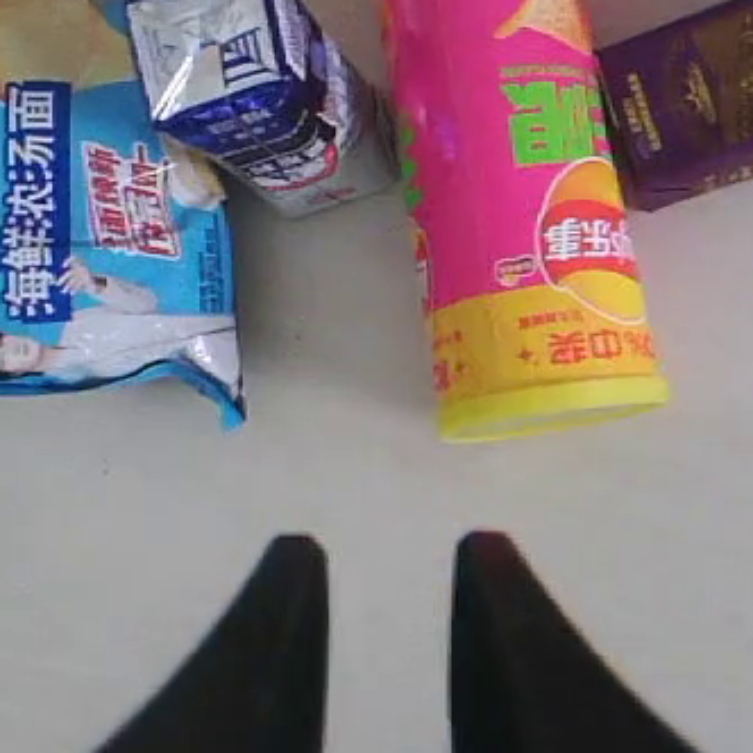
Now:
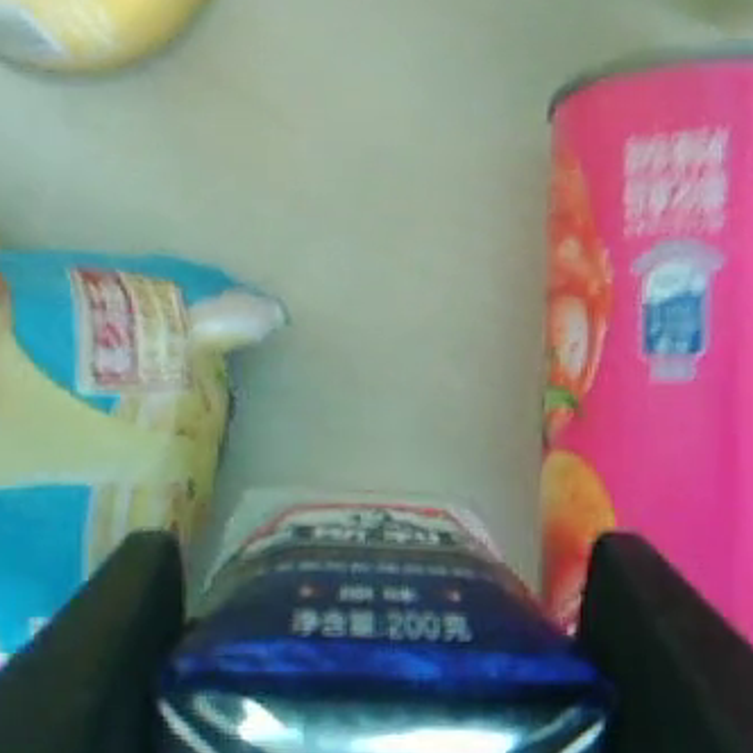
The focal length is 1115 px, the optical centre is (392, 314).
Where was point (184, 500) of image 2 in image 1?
hidden
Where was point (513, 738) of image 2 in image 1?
moved
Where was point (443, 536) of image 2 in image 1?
moved
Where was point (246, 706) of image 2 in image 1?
moved
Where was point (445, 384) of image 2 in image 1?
[356, 31]
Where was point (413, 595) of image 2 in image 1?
on the gripper
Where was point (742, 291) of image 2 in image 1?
out of view
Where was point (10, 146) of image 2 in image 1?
out of view
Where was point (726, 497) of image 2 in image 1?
out of view
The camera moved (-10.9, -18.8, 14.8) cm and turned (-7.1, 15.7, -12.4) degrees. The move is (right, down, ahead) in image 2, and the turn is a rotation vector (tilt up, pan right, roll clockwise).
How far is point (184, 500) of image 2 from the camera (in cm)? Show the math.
Match in image 1: hidden, so can't triangulate
Depth ~ 21.2 cm
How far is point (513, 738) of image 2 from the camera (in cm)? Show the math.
Match in image 1: it moved, so can't triangulate
Depth ~ 7.8 cm
